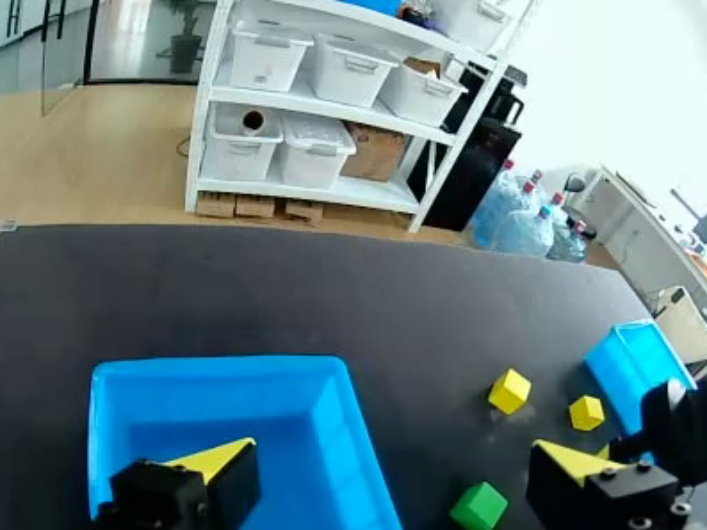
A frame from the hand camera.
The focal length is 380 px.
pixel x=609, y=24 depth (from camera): 1.811 meters.
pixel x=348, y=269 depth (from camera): 0.433 meters.
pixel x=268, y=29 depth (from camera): 1.335 meters.
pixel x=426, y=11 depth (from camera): 1.312 meters.
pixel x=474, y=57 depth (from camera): 1.333 meters.
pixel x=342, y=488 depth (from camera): 0.226 meters.
